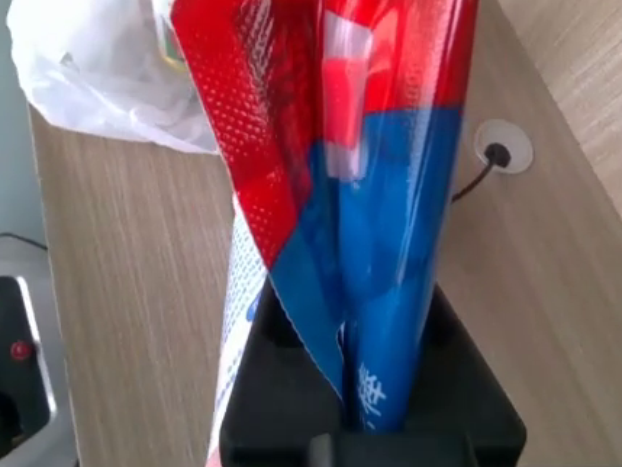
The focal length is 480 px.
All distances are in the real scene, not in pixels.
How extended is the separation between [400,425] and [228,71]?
0.192 feet

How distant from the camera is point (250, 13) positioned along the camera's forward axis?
6.1cm

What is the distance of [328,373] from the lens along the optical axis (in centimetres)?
7.6

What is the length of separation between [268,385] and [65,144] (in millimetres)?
330

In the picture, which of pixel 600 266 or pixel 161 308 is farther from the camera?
pixel 600 266

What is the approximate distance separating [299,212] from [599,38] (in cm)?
42.0

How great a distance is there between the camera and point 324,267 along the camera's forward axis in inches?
2.81

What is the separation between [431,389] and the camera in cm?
7.8

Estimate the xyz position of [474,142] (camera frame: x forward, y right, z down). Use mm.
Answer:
(423, 145, -80)

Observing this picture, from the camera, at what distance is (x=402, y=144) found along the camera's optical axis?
0.06 meters

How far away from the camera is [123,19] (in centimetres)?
36.1

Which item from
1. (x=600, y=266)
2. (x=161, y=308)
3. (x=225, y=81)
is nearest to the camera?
(x=225, y=81)

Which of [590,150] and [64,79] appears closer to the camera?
[64,79]

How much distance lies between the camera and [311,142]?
68 mm

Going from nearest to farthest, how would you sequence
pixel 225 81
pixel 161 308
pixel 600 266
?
pixel 225 81, pixel 161 308, pixel 600 266

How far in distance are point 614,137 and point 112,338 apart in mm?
414

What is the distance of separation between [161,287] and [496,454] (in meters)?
0.28

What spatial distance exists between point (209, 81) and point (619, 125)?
1.377ft

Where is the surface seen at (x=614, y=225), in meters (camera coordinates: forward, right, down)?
(0.411, 0.259, -0.007)

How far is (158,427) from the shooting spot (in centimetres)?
28.8

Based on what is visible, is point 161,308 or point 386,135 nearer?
point 386,135

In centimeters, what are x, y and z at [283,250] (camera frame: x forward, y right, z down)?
(6.9, -0.4, 0.2)

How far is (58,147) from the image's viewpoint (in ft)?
1.12
